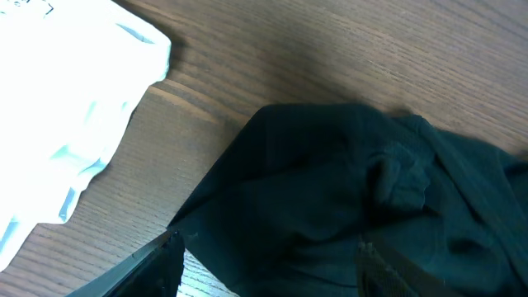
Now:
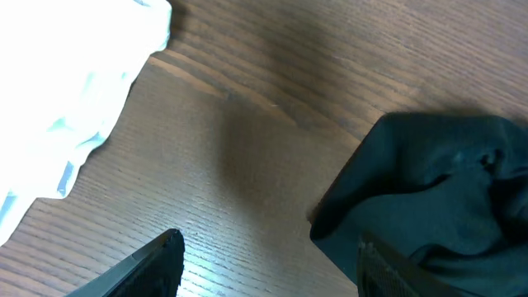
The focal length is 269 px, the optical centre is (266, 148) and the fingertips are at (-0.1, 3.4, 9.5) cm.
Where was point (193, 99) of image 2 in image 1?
[191, 126]
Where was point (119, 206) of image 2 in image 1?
[118, 230]
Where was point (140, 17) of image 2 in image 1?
[140, 53]
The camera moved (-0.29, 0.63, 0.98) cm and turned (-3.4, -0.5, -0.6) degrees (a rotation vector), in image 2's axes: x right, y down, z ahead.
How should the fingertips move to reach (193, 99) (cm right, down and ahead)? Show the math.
In image 1: (191, 126)
Lens distortion: small
Corrected for the turn = (191, 126) rotated by (3.4, 0.5, 0.6) degrees = (193, 109)
Disparity in y = 109 − 99 = 10 px
Pixels from centre = 109 − 148 = -39 px
Depth = (focal length × move down − pixels from centre × move ahead) ÷ disparity = (269 × 0.63 − (-39) × 0.98) ÷ 10 = (169.47 − (-38.22)) ÷ 10 = 207.69 ÷ 10 = 20.8 cm
Right of the camera = (x − centre x) × depth ÷ focal length = (193 − 266) × 20.8 ÷ 269 = -5.6 cm
Down from the camera = (y − centre y) × depth ÷ focal length = (99 − 148) × 20.8 ÷ 269 = -3.8 cm
From the fingertips = (right, down, depth) − fingertips = (-5.6, -3.8, 20.8) − (-0.1, 3.4, 9.5) = (-5.5, -7.2, 11.3) cm
Between the fingers? no
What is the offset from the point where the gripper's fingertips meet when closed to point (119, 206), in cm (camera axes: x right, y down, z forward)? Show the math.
In image 1: (118, 230)
Lens distortion: small
Corrected for the turn = (118, 230) rotated by (3.4, 0.5, 0.6) degrees = (123, 211)
Disparity in y = 211 − 206 = 5 px, too small to triangulate
Estimated depth ≈ 19.4 cm
Right of the camera = (x − centre x) × depth ÷ focal length = (119 − 266) × 19.4 ÷ 269 = -10.6 cm
Down from the camera = (y − centre y) × depth ÷ focal length = (206 − 148) × 19.4 ÷ 269 = 4.2 cm
From the fingertips = (right, down, depth) − fingertips = (-10.6, 4.2, 19.4) − (-0.1, 3.4, 9.5) = (-10.5, 0.8, 9.9) cm
Between the fingers? no
